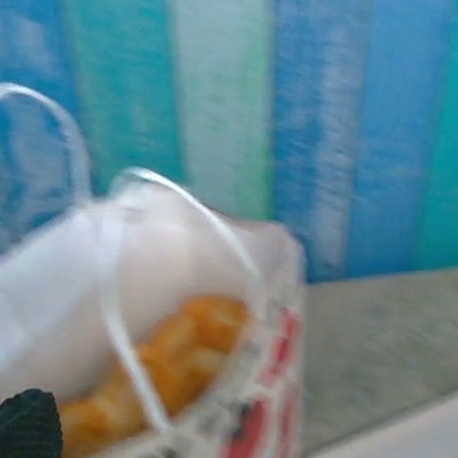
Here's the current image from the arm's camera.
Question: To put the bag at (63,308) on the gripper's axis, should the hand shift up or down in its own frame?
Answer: down

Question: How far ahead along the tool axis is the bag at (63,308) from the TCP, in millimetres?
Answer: 204 millimetres

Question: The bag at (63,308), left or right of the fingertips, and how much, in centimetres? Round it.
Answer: 15 centimetres to the left

